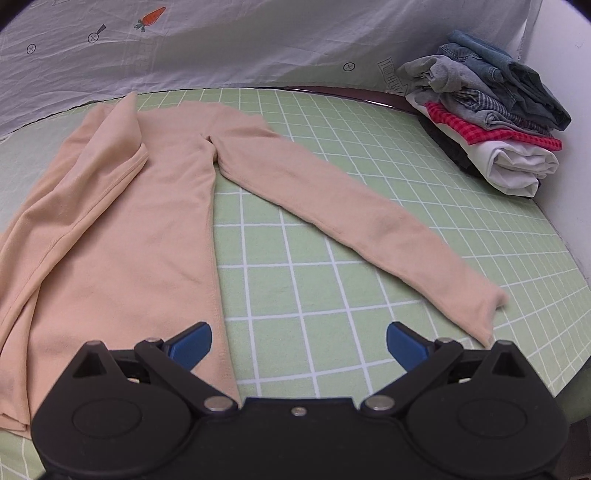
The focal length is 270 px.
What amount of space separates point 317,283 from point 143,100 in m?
0.50

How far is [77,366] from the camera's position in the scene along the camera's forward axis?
0.06m

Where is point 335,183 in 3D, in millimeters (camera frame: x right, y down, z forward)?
(39, -83, 305)

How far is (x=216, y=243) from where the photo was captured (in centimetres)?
22.8

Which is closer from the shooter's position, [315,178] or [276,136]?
[315,178]

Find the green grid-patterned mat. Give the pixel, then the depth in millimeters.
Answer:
(296, 281), 220 millimeters

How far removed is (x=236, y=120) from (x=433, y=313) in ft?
1.18

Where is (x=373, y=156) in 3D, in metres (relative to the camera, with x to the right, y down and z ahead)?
(0.109, -0.152, 0.389)

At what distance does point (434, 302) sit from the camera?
225 mm

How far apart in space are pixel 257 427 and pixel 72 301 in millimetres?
203

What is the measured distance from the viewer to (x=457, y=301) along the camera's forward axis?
23.7 cm

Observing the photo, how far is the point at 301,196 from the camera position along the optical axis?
0.28 meters

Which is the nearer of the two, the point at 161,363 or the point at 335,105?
the point at 161,363

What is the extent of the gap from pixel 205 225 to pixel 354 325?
0.15 meters

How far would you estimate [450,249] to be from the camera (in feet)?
0.93

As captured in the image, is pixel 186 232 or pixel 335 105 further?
pixel 335 105

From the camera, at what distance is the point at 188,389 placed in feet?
0.19

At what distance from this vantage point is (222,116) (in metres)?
0.37
